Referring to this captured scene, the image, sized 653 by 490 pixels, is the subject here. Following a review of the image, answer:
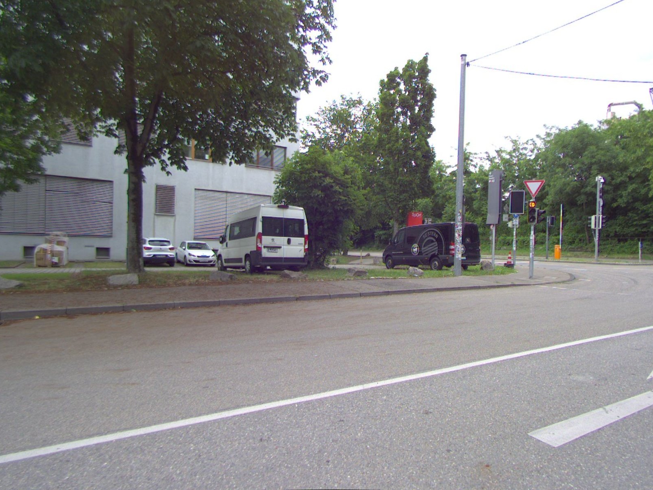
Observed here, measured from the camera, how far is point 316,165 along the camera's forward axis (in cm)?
1751

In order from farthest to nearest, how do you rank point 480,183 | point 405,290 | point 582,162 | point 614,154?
point 480,183 → point 582,162 → point 614,154 → point 405,290

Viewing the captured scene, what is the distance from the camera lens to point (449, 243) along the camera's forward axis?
61.2 feet

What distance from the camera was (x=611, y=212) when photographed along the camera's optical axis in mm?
42481

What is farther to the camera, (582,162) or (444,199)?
(444,199)

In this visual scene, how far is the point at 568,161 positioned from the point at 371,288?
3600 cm

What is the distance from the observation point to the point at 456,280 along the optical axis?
46.0 feet

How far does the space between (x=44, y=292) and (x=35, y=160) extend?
52.7 feet

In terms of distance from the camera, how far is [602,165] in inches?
1545

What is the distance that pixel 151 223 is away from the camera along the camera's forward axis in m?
27.1

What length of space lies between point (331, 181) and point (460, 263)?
8108mm

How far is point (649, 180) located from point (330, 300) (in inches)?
1350

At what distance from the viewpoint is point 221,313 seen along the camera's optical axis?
815cm

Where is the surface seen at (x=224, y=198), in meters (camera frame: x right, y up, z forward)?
(-7.46, 3.28, 29.66)

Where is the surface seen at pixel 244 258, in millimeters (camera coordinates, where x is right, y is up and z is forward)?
(-3012, -488, 14773)

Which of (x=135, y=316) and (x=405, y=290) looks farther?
(x=405, y=290)

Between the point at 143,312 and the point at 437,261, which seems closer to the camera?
the point at 143,312

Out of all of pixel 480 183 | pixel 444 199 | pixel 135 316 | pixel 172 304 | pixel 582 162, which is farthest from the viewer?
pixel 444 199

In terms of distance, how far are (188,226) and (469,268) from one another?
19167 mm

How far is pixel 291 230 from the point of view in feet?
48.0

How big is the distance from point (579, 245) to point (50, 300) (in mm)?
44160

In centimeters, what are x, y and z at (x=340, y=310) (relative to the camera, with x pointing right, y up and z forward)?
(31, -137, 864)

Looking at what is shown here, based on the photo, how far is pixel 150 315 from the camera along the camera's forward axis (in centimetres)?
792
